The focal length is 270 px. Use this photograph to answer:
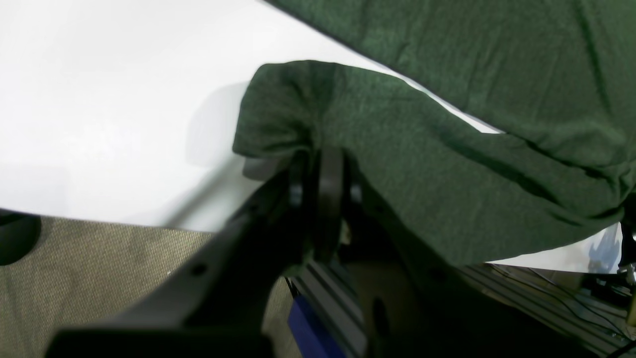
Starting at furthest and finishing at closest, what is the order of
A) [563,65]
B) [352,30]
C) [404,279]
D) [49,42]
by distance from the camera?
1. [563,65]
2. [352,30]
3. [49,42]
4. [404,279]

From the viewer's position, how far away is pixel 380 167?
15.5 cm

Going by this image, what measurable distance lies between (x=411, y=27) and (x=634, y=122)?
13.66 inches

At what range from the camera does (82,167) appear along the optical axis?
0.340ft

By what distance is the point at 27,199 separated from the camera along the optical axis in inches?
3.87

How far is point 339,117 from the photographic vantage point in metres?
0.138

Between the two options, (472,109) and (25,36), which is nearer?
(25,36)

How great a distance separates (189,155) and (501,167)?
0.212 m

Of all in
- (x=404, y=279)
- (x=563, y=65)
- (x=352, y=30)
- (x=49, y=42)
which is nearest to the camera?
(x=404, y=279)

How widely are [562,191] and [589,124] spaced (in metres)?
0.082

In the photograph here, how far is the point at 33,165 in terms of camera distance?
9.7cm

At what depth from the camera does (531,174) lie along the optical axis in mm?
215

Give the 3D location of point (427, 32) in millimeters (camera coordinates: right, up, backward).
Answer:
(62, 89, -160)

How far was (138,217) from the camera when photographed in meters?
0.116

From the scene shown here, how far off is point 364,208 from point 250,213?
3.5 centimetres

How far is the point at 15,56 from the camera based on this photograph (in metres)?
0.089

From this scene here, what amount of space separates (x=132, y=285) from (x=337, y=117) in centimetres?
85.3

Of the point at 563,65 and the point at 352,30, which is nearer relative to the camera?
the point at 352,30

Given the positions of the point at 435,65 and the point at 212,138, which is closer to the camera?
the point at 212,138

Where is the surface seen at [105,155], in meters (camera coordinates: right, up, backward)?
(-0.086, 0.010, -0.106)

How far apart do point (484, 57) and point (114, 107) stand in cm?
21.6

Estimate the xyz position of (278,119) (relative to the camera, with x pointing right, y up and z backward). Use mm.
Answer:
(-20, 28, -122)

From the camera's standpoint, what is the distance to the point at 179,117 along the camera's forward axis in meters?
0.114
